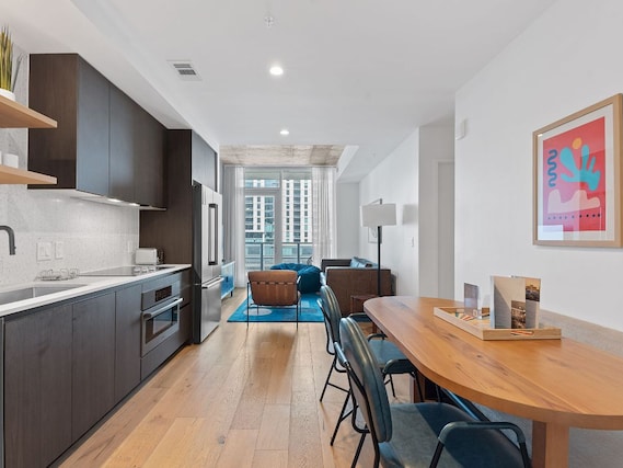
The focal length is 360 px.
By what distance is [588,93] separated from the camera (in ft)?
6.24

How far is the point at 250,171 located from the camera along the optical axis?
8.60 meters

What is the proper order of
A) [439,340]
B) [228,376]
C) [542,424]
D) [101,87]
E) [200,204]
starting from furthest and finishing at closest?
1. [200,204]
2. [228,376]
3. [101,87]
4. [439,340]
5. [542,424]

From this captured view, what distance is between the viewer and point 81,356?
6.55 ft

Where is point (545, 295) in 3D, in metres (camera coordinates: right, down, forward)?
(1.42, 0.37, 2.23)

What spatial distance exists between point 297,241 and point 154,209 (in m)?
4.97

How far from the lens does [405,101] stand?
3.66 m

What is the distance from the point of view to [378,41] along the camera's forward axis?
8.34 ft

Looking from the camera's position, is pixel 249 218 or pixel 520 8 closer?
pixel 520 8

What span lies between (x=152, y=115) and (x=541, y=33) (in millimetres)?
3304

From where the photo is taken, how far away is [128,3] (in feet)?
6.90

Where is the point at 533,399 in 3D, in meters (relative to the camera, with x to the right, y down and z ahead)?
(0.60, 0.45, 1.00)

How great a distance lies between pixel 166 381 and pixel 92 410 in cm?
88

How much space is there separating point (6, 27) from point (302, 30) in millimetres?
1777

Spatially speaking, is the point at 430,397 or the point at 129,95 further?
the point at 129,95

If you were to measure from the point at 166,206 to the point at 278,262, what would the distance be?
486 centimetres

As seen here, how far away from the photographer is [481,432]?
1.37 meters

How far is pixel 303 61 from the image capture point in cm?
282

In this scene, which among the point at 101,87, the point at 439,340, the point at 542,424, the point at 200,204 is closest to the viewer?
the point at 542,424

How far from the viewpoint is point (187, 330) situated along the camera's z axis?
12.8ft

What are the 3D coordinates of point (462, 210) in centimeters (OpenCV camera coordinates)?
(139, -21, 334)

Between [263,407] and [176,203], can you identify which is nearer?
[263,407]

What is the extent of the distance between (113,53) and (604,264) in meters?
3.10
